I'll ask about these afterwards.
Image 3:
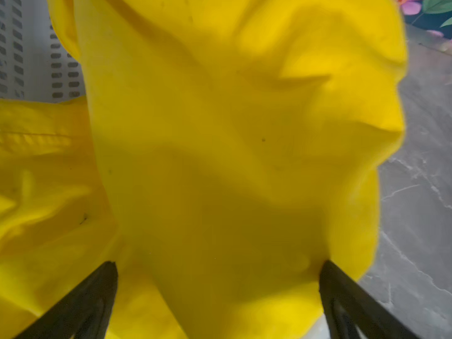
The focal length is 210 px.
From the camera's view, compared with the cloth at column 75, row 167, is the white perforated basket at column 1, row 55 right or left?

left

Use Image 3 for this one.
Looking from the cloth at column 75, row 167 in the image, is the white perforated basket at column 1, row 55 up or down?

up

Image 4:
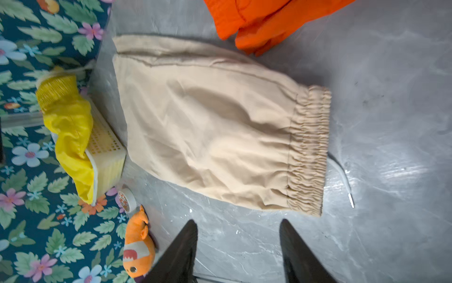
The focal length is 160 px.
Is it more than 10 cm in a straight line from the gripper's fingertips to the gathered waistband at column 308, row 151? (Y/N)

Y

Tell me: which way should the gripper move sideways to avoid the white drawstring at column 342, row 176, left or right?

left

